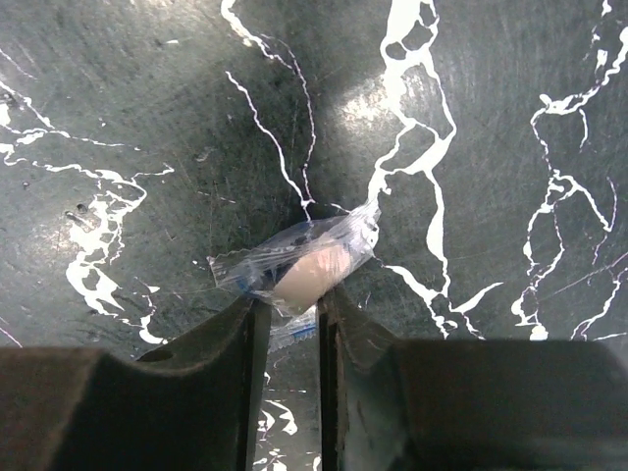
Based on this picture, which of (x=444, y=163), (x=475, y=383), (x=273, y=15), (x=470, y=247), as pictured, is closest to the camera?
(x=475, y=383)

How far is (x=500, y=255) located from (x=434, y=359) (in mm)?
137

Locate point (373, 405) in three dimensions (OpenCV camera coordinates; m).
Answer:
(0.007, 0.019, 0.043)

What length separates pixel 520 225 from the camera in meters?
0.15

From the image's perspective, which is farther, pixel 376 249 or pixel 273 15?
pixel 376 249

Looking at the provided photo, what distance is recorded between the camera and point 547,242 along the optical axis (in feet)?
0.50

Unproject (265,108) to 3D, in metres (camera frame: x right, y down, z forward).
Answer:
(-0.015, -0.039, 0.115)

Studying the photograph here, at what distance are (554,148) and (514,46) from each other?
39 mm

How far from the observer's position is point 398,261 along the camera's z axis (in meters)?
0.15

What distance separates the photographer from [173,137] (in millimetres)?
118

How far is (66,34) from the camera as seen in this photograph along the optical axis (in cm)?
10.1

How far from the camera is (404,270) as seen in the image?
0.509ft

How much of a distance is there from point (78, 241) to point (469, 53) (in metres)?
0.14

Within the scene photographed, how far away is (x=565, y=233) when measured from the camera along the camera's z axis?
15.0 centimetres

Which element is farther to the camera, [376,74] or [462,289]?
[462,289]

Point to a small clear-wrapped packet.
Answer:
(309, 270)

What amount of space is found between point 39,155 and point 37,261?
0.144 feet

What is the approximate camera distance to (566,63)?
0.373 ft
